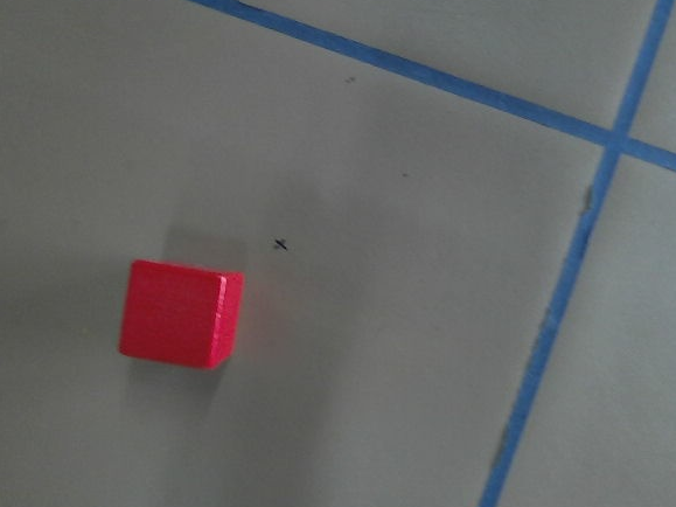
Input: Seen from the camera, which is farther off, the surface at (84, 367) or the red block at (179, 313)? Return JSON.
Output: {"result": "surface at (84, 367)"}
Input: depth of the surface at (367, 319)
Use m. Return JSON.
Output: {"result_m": 0.323}
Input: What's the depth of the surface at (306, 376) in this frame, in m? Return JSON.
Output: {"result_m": 0.323}
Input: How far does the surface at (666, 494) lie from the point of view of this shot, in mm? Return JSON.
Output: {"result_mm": 319}
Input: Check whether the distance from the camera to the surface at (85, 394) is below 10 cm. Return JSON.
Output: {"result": false}
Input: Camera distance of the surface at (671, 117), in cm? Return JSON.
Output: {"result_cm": 32.1}
